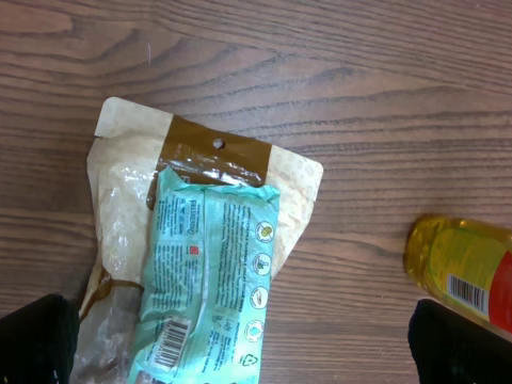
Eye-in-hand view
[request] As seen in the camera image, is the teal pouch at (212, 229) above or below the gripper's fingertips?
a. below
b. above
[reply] b
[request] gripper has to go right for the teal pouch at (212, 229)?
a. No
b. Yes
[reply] a
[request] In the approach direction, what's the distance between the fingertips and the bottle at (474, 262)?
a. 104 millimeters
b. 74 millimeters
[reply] a
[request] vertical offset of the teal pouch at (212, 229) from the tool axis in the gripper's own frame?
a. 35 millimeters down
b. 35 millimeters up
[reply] a
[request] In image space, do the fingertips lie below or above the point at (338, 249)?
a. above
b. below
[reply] b
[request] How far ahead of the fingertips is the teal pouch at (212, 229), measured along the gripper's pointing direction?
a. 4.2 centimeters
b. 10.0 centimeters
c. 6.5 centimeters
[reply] b
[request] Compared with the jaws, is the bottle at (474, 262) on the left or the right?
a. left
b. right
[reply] b
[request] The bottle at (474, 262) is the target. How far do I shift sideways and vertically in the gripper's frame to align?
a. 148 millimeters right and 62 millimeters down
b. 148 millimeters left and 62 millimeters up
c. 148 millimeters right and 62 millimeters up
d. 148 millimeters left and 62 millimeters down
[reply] a
